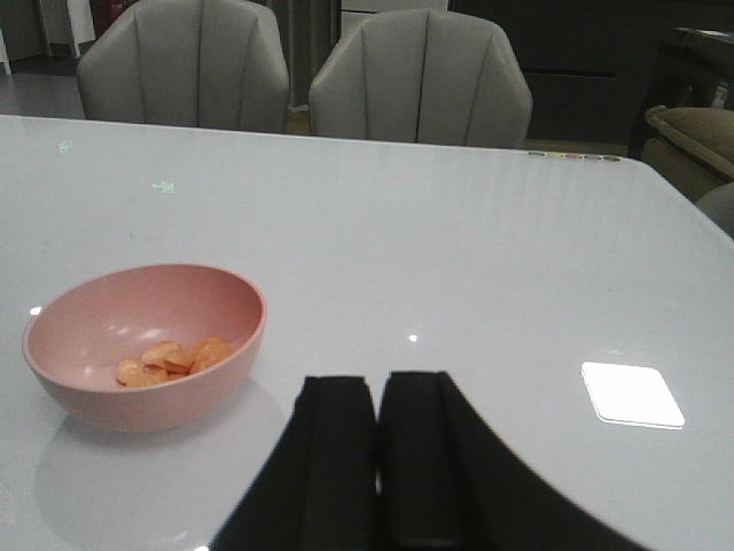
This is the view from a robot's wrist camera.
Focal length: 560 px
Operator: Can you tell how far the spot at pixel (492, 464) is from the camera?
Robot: 8.6cm
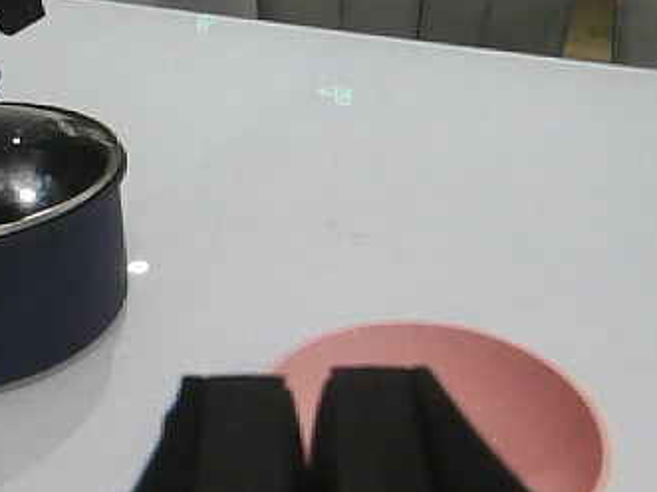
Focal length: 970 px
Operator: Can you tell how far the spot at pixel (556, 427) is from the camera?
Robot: 38.9cm
